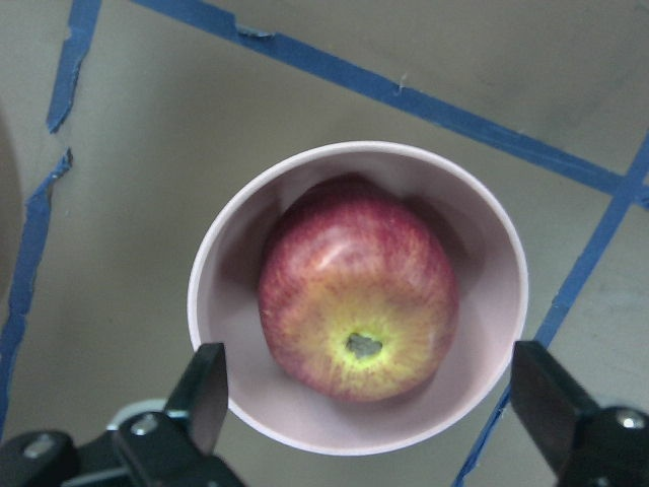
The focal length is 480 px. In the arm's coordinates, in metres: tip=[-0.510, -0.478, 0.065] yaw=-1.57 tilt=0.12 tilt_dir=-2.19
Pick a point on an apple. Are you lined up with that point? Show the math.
Apple: at (357, 289)
Going straight down, the gripper lands at: (366, 357)
Offset right in the picture ~ -0.004 m
Offset up in the picture ~ 0.027 m
Picture right, in the arm's axes = (cos(yaw), sin(yaw)) = (cos(-1.57), sin(-1.57)) = (0.001, -1.000)
Picture up, in the arm's axes = (-sin(yaw), cos(yaw)) = (1.000, 0.001)
Move = offset right * picture right + offset up * picture up = -0.004 * (0.001, -1.000) + 0.027 * (1.000, 0.001) = (0.027, 0.004) m
Target = tip + move = (-0.510, -0.478) + (0.027, 0.004) = (-0.483, -0.474) m
Distance to move = sqrt(0.027**2 + 0.004**2) = 0.027 m
Lined up (within 0.02 m)? 0.027 >= 0.02, so no
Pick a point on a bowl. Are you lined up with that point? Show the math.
Bowl: at (474, 228)
Going straight down, the gripper lands at: (366, 357)
Offset right in the picture ~ 0.046 m
Offset up in the picture ~ 0.035 m
Picture right, in the arm's axes = (cos(yaw), sin(yaw)) = (cos(-1.57), sin(-1.57)) = (0.001, -1.000)
Picture up, in the arm's axes = (-sin(yaw), cos(yaw)) = (1.000, 0.001)
Move = offset right * picture right + offset up * picture up = 0.046 * (0.001, -1.000) + 0.035 * (1.000, 0.001) = (0.035, -0.046) m
Target = tip + move = (-0.510, -0.478) + (0.035, -0.046) = (-0.475, -0.524) m
Distance to move = sqrt(0.035**2 + (-0.046)**2) = 0.058 m
Lined up (within 0.02 m)? 0.058 >= 0.02, so no
